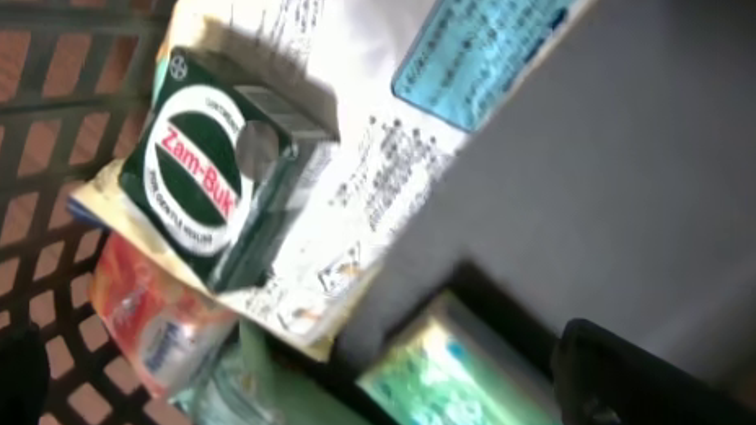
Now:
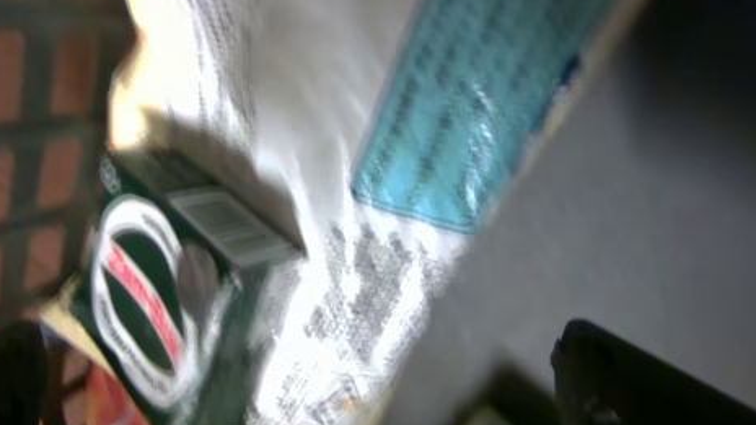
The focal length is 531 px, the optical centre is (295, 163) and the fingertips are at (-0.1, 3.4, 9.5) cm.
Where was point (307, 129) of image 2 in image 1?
[364, 37]
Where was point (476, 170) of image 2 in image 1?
[483, 83]
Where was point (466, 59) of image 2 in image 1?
out of view
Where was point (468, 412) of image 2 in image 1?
[431, 298]
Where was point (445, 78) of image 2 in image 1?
[473, 11]
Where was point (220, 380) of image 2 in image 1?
[262, 232]
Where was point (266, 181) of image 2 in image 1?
[312, 81]
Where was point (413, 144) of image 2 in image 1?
[442, 57]
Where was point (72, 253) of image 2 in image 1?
[108, 140]
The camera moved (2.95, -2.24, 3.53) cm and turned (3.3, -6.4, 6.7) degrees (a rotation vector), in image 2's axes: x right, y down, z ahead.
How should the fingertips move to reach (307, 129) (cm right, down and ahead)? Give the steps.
In image 1: (364, 37)
Lens distortion: small
With the camera's turn undone = (364, 37) rotated by (-3.3, 6.4, -6.7) degrees = (410, 56)
Disparity in x = 410 - 307 = 103 px
Pixels from centre = 410 - 295 = 115 px
Depth = (focal length · move right - pixels from centre · move ahead) / disparity = (531 · 2.95 - 115 · 3.53) / 103 = (1566.45 - 405.95) / 103 = 1160.5 / 103 = 11.3 cm
Right of the camera = (x - centre x) · depth / focal length = (307 - 295) · 11.3 / 531 = 0.3 cm
Down from the camera = (y - centre y) · depth / focal length = (129 - 163) · 11.3 / 531 = -0.7 cm
From the fingertips = (right, down, depth) - fingertips = (0.3, -0.7, 11.3) - (-0.1, 3.4, 9.5) = (0.4, -4.1, 1.8) cm
Would the fingertips close on that exact spot? no
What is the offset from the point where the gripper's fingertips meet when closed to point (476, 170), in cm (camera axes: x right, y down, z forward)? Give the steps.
In image 1: (483, 83)
Lens distortion: small
With the camera's turn undone = (483, 83) rotated by (-3.3, 6.4, -6.7) degrees = (541, 85)
Disparity in y = 85 - 170 = -85 px
Pixels from centre = 85 - 163 = -78 px
Depth = (focal length · move down - pixels from centre · move ahead) / disparity = (531 · (-2.24) - (-78) · 3.53) / (-85) = (-1189.44 - (-275.34)) / (-85) = -914.1 / (-85) = 10.8 cm
Right of the camera = (x - centre x) · depth / focal length = (476 - 295) · 10.8 / 531 = 3.7 cm
Down from the camera = (y - centre y) · depth / focal length = (170 - 163) · 10.8 / 531 = 0.1 cm
From the fingertips = (right, down, depth) - fingertips = (3.7, 0.1, 10.8) - (-0.1, 3.4, 9.5) = (3.8, -3.3, 1.3) cm
Would the fingertips close on that exact spot? no
